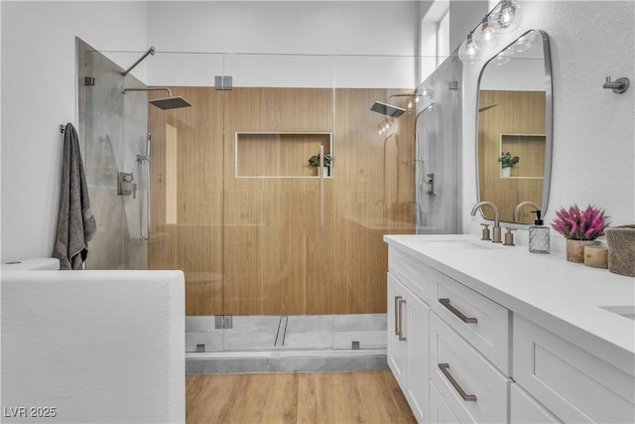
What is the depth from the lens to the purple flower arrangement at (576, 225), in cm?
123.8
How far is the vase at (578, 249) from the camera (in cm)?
124.0
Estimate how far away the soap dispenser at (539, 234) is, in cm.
145.0
